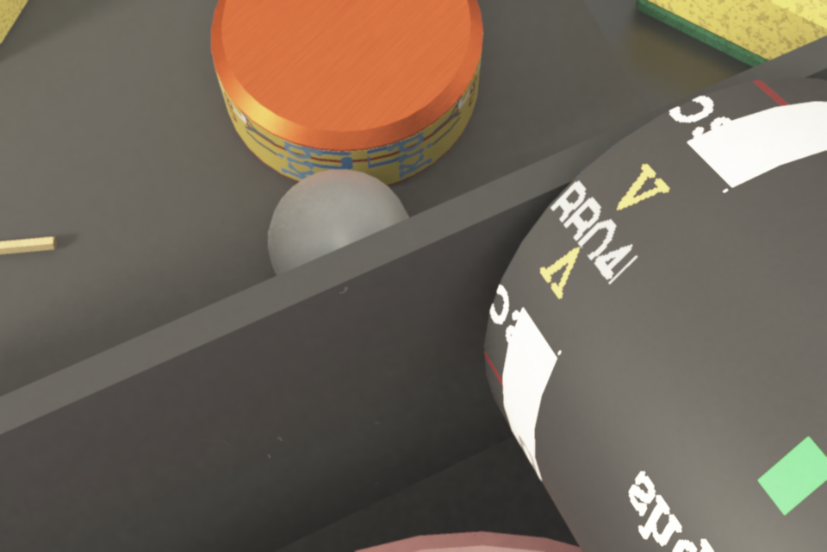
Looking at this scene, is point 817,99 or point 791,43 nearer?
point 817,99

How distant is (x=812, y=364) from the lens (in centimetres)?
12.6

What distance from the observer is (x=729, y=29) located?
36.6 centimetres

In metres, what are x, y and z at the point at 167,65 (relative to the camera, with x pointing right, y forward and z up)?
(-0.084, 0.375, 0.072)

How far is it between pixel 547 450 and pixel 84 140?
0.25 m

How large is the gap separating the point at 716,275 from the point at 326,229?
0.583 ft

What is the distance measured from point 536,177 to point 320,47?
0.18 metres

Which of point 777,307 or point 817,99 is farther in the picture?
point 817,99

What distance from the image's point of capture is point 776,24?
351 mm

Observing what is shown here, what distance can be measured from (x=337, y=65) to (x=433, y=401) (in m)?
0.13

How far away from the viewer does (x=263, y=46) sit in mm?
336

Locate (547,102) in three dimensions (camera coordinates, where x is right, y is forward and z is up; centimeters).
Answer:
(4.5, 36.9, 5.8)

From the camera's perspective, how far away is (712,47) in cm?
37.8

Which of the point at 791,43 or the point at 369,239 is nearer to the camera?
the point at 369,239

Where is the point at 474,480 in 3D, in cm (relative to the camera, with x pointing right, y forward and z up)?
(1.8, 31.8, -5.9)

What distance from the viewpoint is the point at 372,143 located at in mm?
327

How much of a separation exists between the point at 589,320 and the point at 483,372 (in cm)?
9.5

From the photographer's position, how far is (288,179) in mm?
358

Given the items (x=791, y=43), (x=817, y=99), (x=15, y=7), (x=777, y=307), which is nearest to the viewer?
(x=777, y=307)

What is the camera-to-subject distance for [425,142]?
339mm

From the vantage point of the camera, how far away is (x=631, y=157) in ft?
0.51

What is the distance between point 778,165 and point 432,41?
203 millimetres

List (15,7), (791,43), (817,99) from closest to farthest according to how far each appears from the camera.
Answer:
(817,99), (791,43), (15,7)
